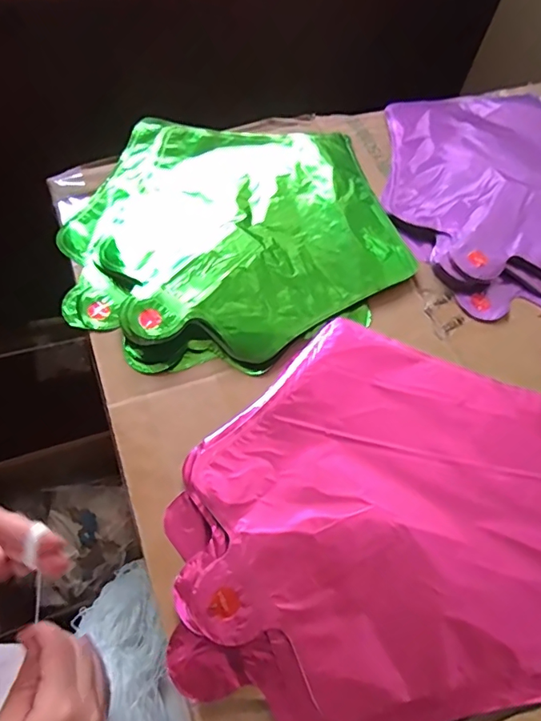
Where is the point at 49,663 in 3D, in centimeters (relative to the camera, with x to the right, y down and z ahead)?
(-13.1, 18.0, 28.5)

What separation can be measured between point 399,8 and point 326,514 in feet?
2.626

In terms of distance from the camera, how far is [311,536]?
29.1 cm

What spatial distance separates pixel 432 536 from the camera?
11.89 inches

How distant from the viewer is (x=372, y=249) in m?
0.417

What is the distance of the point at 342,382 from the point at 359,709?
0.190 meters

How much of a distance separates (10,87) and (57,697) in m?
0.921

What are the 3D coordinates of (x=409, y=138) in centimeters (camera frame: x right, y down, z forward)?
(13.1, -21.0, 50.4)

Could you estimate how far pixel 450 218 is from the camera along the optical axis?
1.441ft

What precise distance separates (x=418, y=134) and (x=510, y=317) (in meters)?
0.213

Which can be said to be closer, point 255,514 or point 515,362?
point 255,514

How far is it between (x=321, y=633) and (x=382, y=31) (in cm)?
85.3

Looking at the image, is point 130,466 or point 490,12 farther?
point 490,12

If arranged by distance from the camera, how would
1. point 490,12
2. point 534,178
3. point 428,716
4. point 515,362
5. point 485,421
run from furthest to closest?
point 490,12, point 534,178, point 515,362, point 485,421, point 428,716

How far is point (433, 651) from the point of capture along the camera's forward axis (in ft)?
0.888

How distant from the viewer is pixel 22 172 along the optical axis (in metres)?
1.004

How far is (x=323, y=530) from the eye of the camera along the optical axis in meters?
0.294

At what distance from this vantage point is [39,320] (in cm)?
122.4

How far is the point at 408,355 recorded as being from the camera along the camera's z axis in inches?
14.56

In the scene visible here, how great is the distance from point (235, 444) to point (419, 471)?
11.8 centimetres

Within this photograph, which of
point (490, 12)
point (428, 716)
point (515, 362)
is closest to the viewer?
point (428, 716)

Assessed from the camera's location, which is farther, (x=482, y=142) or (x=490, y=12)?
(x=490, y=12)

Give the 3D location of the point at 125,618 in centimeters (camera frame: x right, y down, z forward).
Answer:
(-12.0, 21.3, 40.1)
